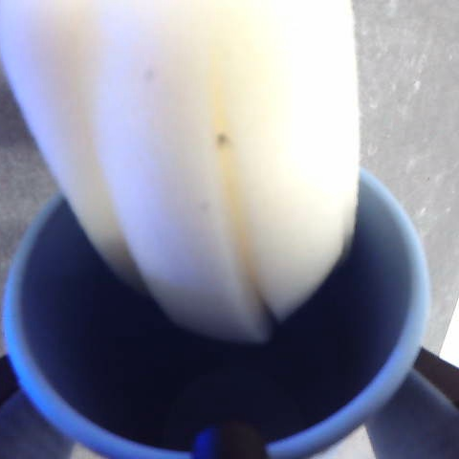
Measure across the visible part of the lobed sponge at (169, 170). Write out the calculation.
Real size ≈ 5.7 cm
Edges: (52, 170), (358, 170)
Apparent size = 358 - 52 = 306 px
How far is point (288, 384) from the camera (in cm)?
15.2
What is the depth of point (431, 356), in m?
0.087
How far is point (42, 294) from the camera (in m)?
0.082
